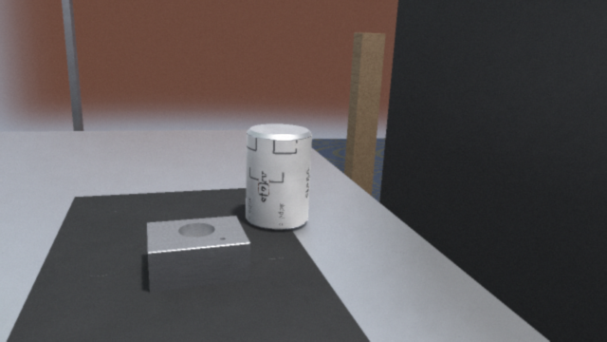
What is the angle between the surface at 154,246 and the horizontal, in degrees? 0 deg
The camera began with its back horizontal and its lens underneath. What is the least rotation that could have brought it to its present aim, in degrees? 74 deg
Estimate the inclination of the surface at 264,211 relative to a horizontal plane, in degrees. 90 deg
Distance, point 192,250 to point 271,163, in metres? 0.14 m
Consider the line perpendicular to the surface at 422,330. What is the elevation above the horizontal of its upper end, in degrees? 90 deg
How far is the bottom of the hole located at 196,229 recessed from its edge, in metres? 0.01 m
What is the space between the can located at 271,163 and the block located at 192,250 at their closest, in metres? 0.05 m
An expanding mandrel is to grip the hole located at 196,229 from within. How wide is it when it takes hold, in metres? 0.03 m
